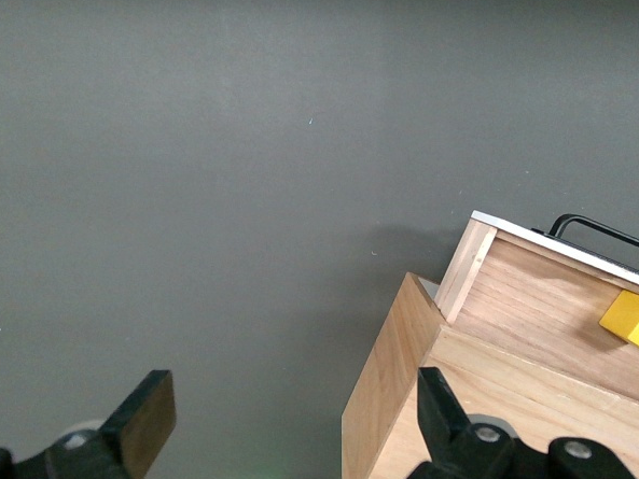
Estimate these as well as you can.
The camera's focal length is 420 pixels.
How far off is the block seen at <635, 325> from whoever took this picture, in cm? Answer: 42.1 centimeters
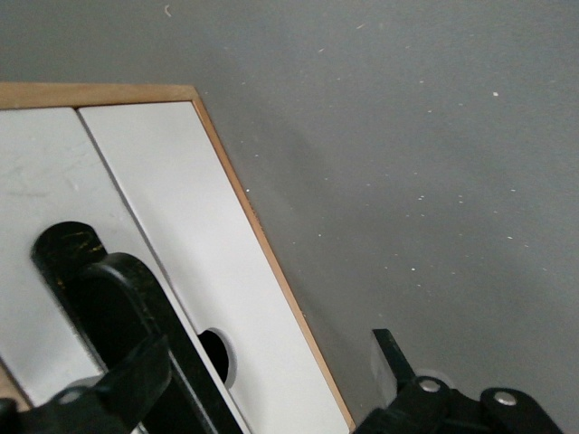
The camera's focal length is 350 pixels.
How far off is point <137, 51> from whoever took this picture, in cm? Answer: 28.6 centimeters
